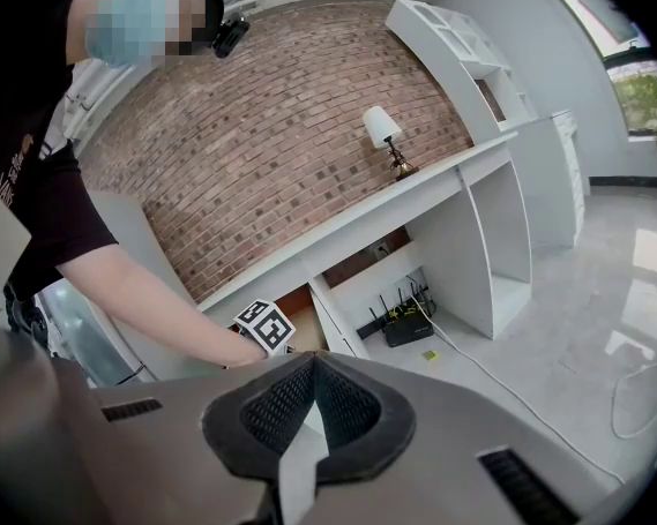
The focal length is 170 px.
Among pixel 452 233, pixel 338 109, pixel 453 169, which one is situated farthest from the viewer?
pixel 338 109

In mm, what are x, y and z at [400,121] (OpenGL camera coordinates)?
(469, 890, -898)

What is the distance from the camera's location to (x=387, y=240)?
0.96m

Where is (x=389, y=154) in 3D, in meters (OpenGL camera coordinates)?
(0.373, 0.646, -0.926)

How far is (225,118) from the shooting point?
0.74 m

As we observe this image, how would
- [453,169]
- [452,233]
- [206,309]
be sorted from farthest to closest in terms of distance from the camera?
[452,233] → [453,169] → [206,309]

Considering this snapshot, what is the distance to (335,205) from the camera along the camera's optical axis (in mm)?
940

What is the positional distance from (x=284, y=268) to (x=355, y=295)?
59.0cm

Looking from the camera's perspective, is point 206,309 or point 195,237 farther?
point 195,237

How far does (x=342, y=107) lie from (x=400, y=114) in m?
0.38

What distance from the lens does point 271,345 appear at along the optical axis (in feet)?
0.85

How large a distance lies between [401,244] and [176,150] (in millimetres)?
1473

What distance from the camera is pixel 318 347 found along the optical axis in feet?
1.44

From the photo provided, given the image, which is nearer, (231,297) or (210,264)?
(231,297)

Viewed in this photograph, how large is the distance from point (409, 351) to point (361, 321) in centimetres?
31.3

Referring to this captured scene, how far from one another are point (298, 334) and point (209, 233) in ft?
2.59

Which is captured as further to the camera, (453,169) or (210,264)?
(210,264)

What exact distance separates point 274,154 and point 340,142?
37.4 cm

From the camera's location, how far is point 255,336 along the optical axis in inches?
9.82

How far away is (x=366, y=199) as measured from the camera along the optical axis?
837 millimetres

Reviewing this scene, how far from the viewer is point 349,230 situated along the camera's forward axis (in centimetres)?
41.0

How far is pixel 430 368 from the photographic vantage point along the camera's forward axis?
0.67 metres

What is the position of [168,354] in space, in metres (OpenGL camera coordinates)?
(-0.724, -0.427, -0.553)
